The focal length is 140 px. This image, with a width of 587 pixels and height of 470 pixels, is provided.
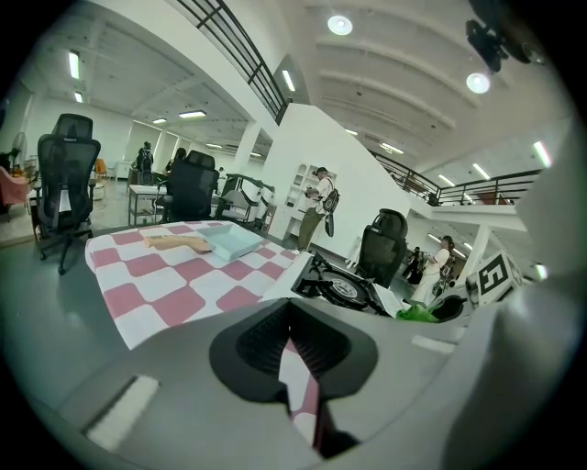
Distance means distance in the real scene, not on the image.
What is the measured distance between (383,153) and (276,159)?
3.786 meters

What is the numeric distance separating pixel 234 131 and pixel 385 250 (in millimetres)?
4859

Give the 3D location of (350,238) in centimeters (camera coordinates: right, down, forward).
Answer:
(144.3, 12.2, 307.7)

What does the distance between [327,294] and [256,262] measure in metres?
0.249

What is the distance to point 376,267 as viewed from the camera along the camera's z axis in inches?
33.57

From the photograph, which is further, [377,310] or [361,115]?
[361,115]

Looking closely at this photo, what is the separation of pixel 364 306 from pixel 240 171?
10.596 ft

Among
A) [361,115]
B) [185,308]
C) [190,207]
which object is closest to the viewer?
[185,308]

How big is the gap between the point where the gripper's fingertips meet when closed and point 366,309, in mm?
218

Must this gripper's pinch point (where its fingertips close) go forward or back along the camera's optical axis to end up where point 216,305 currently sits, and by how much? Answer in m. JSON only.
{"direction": "forward", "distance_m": 0.112}

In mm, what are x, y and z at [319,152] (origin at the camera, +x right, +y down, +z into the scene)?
(730, -1941, 3018)

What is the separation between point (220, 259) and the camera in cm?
35.9

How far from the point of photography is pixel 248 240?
523mm

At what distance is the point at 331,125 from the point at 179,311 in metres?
4.112

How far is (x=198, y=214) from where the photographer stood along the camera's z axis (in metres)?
1.411

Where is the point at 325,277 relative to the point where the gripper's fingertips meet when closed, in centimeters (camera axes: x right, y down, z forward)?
(7.7, 5.3, 20.5)

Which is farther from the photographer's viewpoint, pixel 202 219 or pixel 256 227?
pixel 256 227

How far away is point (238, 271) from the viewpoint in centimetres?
34.6

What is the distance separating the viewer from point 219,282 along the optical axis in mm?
280

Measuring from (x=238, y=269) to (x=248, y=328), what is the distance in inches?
12.44

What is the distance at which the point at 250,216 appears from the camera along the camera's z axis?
264.9cm

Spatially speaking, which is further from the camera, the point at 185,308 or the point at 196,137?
the point at 196,137

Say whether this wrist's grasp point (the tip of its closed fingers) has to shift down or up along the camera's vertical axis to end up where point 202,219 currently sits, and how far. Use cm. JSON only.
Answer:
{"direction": "up", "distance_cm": 20.1}

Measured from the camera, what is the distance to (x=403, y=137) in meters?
3.478

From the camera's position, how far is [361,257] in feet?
3.567

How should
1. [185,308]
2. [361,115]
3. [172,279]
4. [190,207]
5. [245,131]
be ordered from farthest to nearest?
[361,115]
[245,131]
[190,207]
[172,279]
[185,308]

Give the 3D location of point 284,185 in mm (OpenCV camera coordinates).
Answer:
(-115, -1168, 3305)
